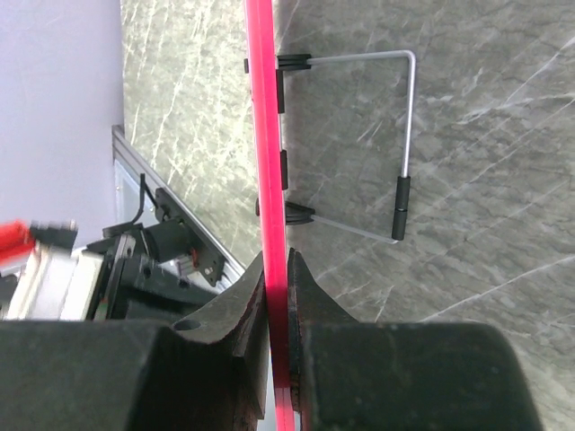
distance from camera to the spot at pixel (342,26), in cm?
28.9 cm
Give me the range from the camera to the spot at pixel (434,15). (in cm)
23.8 cm
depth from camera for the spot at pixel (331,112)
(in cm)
32.0 cm
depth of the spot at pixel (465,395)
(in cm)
3.0 cm
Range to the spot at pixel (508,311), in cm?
25.6 cm
